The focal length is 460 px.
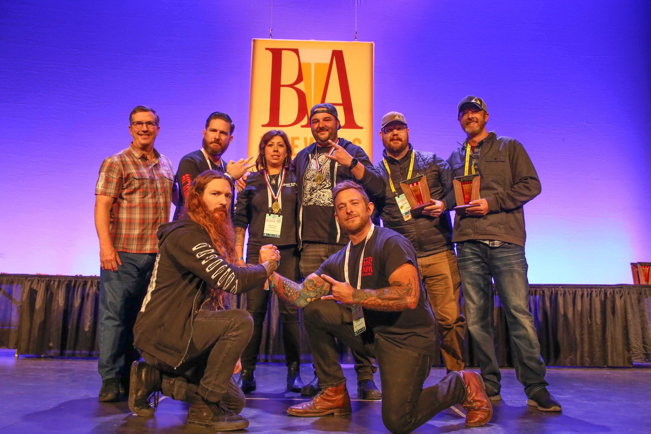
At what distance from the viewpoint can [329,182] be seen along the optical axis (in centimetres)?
285

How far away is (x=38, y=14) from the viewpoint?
4.80 meters

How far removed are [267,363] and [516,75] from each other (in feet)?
12.4

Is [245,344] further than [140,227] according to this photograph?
No

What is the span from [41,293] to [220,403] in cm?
275

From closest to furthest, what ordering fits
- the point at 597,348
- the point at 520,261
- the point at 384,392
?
the point at 384,392
the point at 520,261
the point at 597,348

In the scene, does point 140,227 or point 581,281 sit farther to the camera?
point 581,281

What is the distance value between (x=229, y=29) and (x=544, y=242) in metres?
3.89

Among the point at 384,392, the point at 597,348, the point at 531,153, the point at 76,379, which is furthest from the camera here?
the point at 531,153

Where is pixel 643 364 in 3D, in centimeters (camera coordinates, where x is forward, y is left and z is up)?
(399, -279, -129)

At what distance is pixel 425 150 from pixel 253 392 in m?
2.85

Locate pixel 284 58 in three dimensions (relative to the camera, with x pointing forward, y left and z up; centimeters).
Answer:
(445, 40, 155)

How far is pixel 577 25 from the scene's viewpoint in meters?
4.78

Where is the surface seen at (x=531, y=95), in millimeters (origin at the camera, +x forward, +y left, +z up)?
(4707, -2134, 1257)

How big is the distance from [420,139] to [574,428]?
10.3 feet

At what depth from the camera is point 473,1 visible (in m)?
4.85

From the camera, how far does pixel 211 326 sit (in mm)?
2041

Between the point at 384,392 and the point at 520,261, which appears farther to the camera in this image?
the point at 520,261

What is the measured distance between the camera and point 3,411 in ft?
7.11

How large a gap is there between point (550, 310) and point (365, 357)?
2.07 meters

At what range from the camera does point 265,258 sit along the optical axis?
2.22 metres

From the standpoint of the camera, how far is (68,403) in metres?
2.38

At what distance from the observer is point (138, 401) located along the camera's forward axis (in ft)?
6.86
